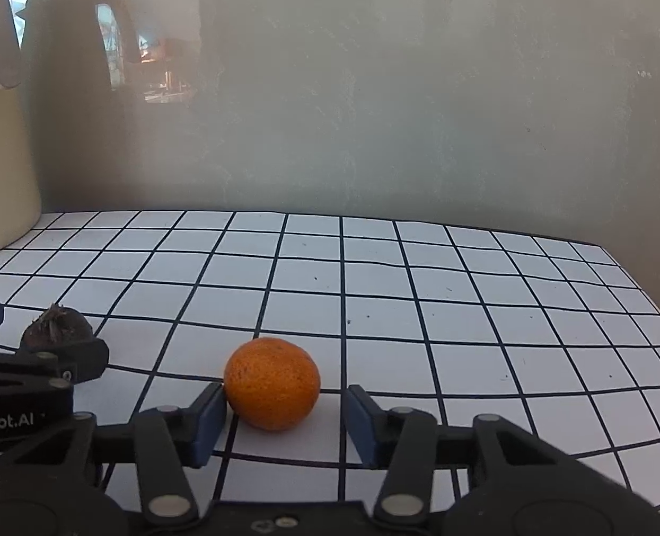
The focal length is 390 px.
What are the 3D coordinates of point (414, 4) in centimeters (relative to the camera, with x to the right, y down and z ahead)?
(8.3, -24.2, 29.9)

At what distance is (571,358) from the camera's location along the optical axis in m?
0.211

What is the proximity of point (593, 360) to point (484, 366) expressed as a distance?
0.280 ft

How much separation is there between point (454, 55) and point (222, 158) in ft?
0.812

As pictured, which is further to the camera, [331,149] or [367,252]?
[331,149]

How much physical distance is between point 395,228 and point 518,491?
0.299 metres

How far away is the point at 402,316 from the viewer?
0.780 ft

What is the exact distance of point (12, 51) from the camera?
0.205m

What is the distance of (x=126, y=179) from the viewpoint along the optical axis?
0.381 m

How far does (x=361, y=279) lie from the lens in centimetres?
27.1

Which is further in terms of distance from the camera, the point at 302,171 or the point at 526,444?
the point at 302,171

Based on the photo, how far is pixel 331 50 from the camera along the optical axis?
32.3 centimetres

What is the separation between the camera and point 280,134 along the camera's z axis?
36.3cm

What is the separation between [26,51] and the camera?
0.295m

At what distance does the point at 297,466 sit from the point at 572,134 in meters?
0.409

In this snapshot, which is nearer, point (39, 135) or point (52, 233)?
point (52, 233)

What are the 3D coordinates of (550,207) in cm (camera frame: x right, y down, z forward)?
(24.7, -7.0, 39.1)

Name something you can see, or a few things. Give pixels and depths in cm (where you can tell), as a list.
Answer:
- water chestnut [56,331]
- small orange mandarin [272,384]: 13.0 cm
